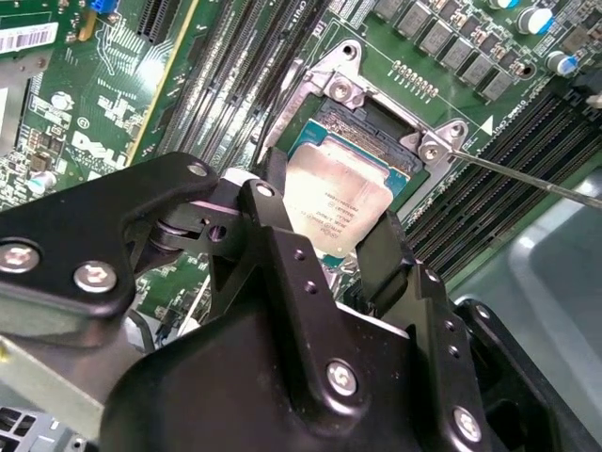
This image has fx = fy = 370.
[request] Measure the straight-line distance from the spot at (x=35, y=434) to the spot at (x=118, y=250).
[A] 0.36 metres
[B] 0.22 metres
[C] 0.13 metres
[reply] B
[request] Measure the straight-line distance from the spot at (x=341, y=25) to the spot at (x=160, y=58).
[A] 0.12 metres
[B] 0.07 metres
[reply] B
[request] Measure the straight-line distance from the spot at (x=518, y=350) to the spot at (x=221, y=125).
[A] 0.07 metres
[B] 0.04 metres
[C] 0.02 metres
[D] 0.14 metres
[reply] D
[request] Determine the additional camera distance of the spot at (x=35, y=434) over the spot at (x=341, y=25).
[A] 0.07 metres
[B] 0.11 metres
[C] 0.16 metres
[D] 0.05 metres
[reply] A
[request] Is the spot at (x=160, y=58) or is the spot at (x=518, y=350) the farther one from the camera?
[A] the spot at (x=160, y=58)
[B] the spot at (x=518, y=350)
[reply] A
